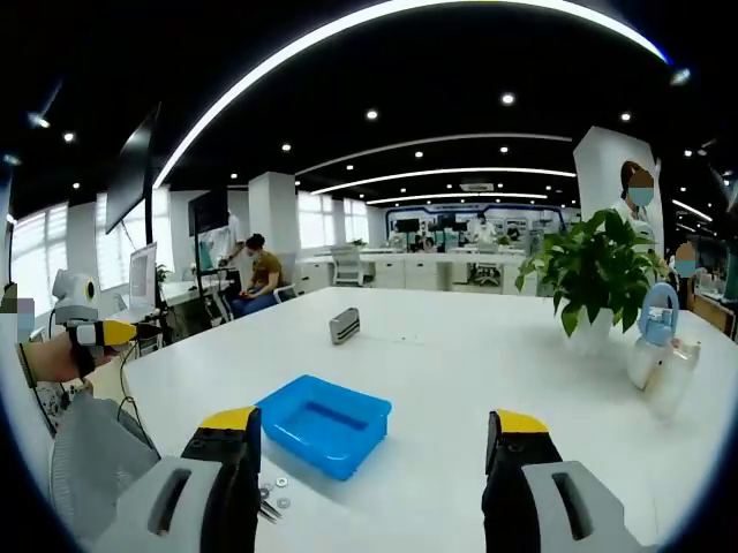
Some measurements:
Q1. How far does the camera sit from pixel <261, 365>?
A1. About 51.2 cm

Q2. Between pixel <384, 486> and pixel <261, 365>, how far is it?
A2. About 40.7 cm

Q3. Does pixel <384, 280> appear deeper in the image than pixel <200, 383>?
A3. Yes

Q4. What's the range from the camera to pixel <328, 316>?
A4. About 86.2 cm

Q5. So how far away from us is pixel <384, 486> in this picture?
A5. About 21.5 cm

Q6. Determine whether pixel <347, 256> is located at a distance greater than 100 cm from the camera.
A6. Yes

